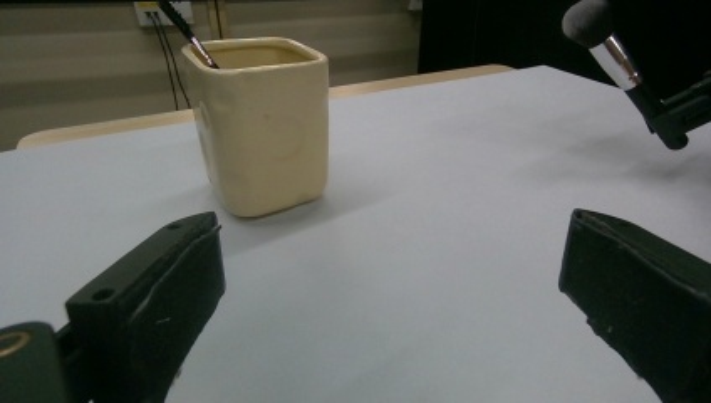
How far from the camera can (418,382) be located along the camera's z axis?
0.174 metres

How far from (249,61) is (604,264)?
271mm

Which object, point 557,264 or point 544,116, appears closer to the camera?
point 557,264

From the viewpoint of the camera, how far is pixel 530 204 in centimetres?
30.2

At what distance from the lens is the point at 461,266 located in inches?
9.43

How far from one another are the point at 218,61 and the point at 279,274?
0.533ft

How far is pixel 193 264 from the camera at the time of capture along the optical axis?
0.072 meters

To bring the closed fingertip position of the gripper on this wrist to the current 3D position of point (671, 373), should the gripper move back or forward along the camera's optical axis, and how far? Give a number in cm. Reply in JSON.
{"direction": "back", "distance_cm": 5.0}

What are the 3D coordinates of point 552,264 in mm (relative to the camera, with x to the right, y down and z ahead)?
(132, 43, 244)

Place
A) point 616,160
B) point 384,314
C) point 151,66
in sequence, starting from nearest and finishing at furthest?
1. point 384,314
2. point 616,160
3. point 151,66

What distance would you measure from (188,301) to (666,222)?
14.07 inches

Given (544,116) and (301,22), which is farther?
(301,22)

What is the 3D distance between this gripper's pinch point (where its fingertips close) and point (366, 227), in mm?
155

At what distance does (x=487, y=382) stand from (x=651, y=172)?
316 mm

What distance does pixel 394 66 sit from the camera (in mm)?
1874

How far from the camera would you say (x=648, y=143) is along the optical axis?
41.2 cm

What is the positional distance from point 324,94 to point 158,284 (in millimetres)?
203

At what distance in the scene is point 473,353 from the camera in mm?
188

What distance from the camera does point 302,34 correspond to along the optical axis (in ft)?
5.018

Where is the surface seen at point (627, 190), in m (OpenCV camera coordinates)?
(0.246, -0.010, 0.327)

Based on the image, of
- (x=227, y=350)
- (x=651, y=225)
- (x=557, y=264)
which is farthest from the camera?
(x=651, y=225)

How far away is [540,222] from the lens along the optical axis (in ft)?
0.926

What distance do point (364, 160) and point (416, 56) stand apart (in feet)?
5.735

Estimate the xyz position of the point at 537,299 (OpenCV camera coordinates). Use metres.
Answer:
(0.109, 0.059, 0.218)

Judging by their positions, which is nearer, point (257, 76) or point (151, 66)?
point (257, 76)

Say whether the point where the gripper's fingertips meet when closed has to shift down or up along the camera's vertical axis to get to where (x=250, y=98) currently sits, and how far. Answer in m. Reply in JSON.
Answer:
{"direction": "up", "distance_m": 0.068}

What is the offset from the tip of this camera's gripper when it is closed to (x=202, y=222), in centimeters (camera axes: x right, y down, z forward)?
(-4.3, -0.3, -3.6)
